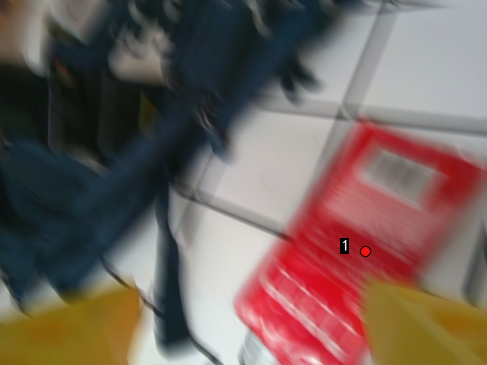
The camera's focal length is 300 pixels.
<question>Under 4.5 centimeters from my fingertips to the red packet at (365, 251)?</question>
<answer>No</answer>
